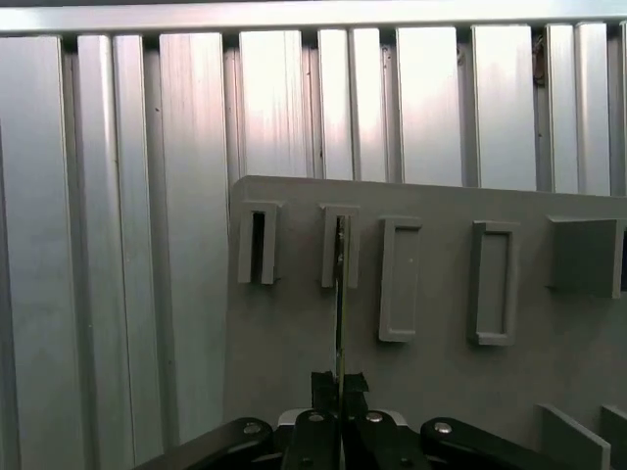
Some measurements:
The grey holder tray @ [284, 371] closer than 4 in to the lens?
nope
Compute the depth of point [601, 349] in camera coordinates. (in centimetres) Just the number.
19.5
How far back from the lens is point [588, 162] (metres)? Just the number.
0.200
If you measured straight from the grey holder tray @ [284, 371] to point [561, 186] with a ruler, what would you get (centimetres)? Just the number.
17.0
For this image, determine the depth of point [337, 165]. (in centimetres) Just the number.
19.5
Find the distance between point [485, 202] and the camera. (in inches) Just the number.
7.5
